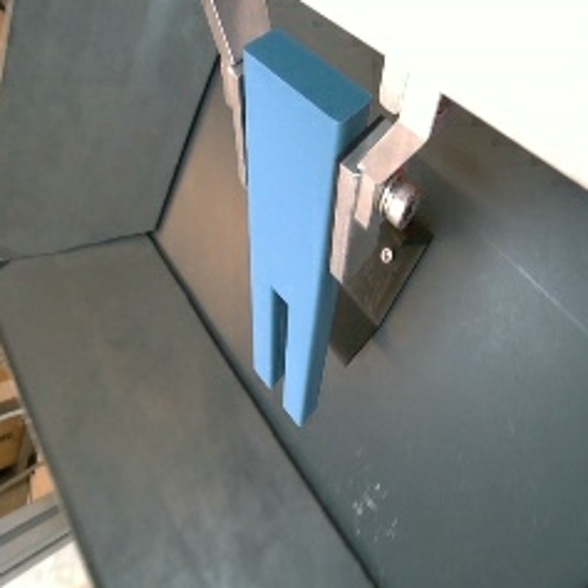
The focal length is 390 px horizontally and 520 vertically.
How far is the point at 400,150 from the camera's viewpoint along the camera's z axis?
3.85 inches

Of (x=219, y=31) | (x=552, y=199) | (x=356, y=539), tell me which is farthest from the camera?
(x=356, y=539)

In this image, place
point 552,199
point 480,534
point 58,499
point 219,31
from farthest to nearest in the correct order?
1. point 58,499
2. point 480,534
3. point 552,199
4. point 219,31

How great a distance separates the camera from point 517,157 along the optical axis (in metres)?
0.29

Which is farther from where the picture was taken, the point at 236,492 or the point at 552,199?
the point at 236,492

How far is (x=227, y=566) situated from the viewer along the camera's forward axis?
1.242 feet

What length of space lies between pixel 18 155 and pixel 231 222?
0.28 meters

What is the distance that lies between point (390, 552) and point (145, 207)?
41.7cm

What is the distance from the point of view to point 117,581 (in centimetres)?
37.8

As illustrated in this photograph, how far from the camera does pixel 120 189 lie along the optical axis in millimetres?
493

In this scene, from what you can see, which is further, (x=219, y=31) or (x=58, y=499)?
(x=58, y=499)

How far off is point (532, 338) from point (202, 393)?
32.6cm

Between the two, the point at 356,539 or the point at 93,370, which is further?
the point at 93,370

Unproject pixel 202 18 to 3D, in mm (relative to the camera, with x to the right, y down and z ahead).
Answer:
(-101, -228, 418)

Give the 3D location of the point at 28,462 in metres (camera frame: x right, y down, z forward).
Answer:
(-1.711, 0.816, 2.446)

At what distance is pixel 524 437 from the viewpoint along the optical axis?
0.30 metres

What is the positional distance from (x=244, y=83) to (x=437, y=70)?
7.5cm

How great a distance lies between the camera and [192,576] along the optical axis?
1.235ft

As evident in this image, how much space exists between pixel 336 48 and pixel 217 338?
0.28 meters

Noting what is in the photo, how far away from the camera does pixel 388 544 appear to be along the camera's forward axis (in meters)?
0.37

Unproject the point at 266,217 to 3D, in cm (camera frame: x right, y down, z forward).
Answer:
(-1.0, -2.2, 14.5)

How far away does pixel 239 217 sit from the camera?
1.447 ft

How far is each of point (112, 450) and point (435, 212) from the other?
379 mm
